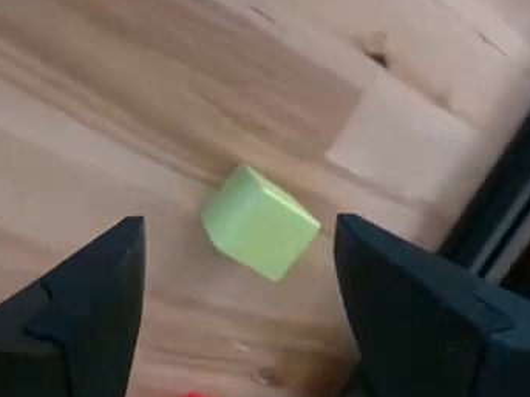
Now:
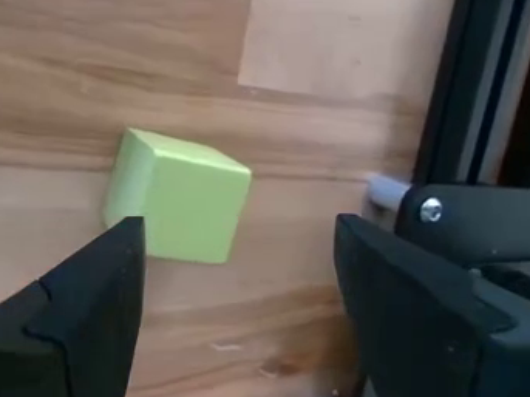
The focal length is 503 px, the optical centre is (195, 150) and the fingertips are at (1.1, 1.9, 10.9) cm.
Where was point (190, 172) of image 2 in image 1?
[281, 211]
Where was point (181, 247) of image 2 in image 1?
[255, 260]
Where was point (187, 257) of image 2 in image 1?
[255, 267]
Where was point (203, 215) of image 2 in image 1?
[277, 243]
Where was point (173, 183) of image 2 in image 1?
[267, 214]
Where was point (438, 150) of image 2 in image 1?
[454, 255]
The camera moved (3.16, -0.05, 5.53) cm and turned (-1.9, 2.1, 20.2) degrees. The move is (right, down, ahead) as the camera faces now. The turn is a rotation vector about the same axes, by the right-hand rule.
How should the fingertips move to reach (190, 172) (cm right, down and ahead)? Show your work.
Same point in image 1: (281, 211)
Lens distortion: small
Corrected for the turn = (281, 211) rotated by (1.9, -2.1, -20.2) degrees = (275, 164)
Parallax in x = 275 - 190 = 85 px
Pixels from centre = 275 - 195 = 80 px
Depth = (focal length × move right - pixels from centre × move ahead) / parallax = (503 × 3.16 - 80 × 5.53) / 85 = (1589.48 - 442.4) / 85 = 1147.08 / 85 = 13.5 cm
Right of the camera = (x - centre x) × depth / focal length = (190 - 195) × 13.5 / 503 = -0.1 cm
Down from the camera = (y - centre y) × depth / focal length = (172 - 150) × 13.5 / 503 = 0.6 cm
Offset = (right, down, depth) - fingertips = (-0.1, 0.6, 13.5) - (1.1, 1.9, 10.9) = (-1.2, -1.3, 2.6) cm
Between the fingers? no
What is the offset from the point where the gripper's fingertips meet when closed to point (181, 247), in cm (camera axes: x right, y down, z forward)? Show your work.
Same point in image 1: (255, 260)
Lens distortion: small
Corrected for the turn = (255, 260) rotated by (1.9, -2.1, -20.2) degrees = (267, 219)
Parallax in x = 267 - 181 = 86 px
Pixels from centre = 267 - 195 = 72 px
Depth = (focal length × move right - pixels from centre × move ahead) / parallax = (503 × 3.16 - 72 × 5.53) / 86 = (1589.48 - 398.16) / 86 = 1191.32 / 86 = 13.9 cm
Right of the camera = (x - centre x) × depth / focal length = (181 - 195) × 13.9 / 503 = -0.4 cm
Down from the camera = (y - centre y) × depth / focal length = (247 - 150) × 13.9 / 503 = 2.7 cm
Offset = (right, down, depth) - fingertips = (-0.4, 2.7, 13.9) - (1.1, 1.9, 10.9) = (-1.5, 0.8, 3.0) cm
Between the fingers? no
